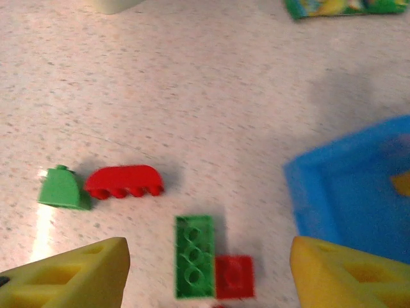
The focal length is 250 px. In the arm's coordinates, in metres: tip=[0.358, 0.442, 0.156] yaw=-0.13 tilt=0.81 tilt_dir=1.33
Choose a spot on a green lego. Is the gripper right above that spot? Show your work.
Green lego: pixel (193, 256)
Where the gripper would land: (191, 248)
Gap right in the image ≈ 0.002 m
Gap up in the image ≈ -0.007 m
Image right, in the arm's axes = (cos(yaw), sin(yaw)) = (cos(-0.13), sin(-0.13)) = (0.992, -0.130)
Image up, in the arm's axes = (-sin(yaw), cos(yaw)) = (0.130, 0.992)
Move = gap right · image right + gap up · image up = 0.002 · (0.992, -0.130) + (-0.007) · (0.130, 0.992) = (0.001, -0.007) m
New position = tip + move = (0.358, 0.442) + (0.001, -0.007) = (0.359, 0.435) m
Length of the move = √(0.001² + (-0.007)²) = 0.007 m
Lined up (within 0.02 m)? 0.007 < 0.02, so yes
